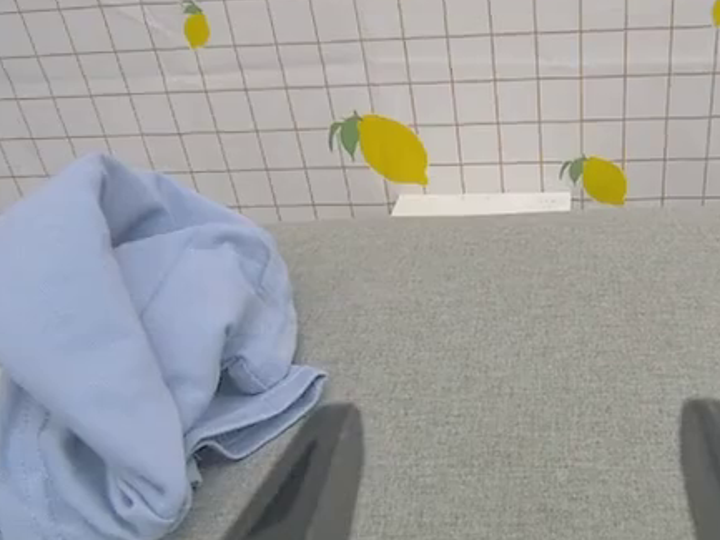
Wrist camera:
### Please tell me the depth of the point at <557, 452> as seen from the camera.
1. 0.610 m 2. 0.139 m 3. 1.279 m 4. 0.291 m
4

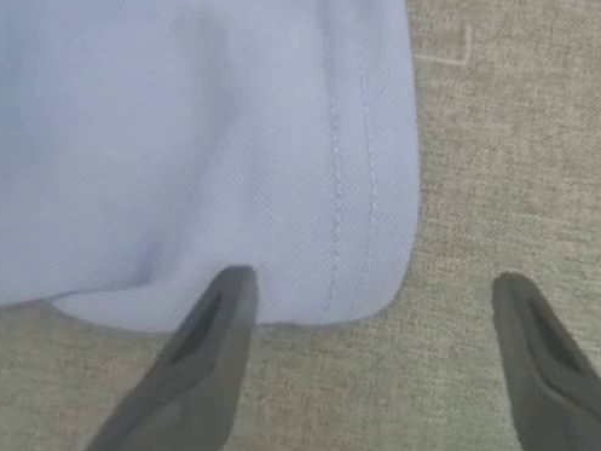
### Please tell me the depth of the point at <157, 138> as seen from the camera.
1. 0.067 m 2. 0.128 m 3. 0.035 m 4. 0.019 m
2

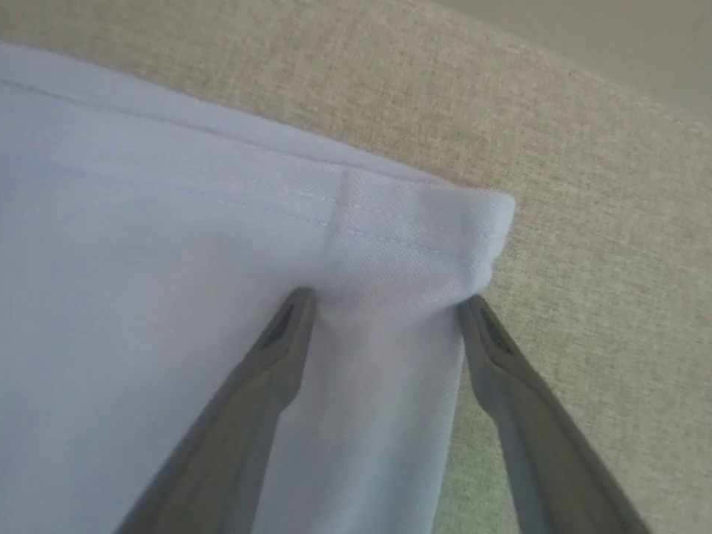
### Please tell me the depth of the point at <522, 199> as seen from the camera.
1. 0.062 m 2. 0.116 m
2

